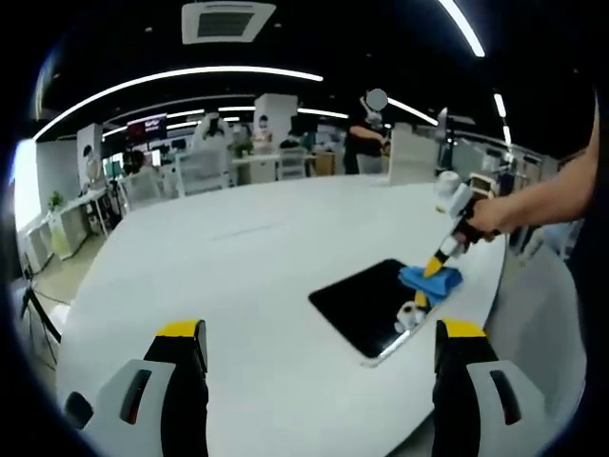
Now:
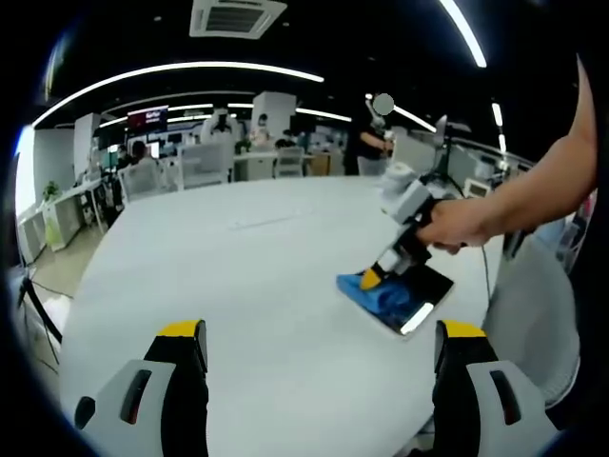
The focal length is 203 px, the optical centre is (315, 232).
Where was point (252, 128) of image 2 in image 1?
[254, 130]
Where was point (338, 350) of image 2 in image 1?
[294, 372]
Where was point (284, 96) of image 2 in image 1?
[285, 97]
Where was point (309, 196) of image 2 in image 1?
[301, 199]
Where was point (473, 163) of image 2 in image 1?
[479, 156]
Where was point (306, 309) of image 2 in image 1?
[270, 325]
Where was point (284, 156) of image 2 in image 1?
[285, 158]
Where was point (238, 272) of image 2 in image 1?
[212, 283]
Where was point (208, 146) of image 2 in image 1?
[204, 151]
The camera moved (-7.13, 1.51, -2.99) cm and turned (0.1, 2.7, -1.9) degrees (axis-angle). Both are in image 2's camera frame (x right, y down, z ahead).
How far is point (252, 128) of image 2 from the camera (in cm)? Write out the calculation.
In image 1: (254, 130)
Lens distortion: too large to triangulate
Depth ≈ 421.0 cm
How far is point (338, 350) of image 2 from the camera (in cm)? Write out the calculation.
In image 1: (294, 372)
Lens distortion: too large to triangulate
Depth ≈ 23.4 cm
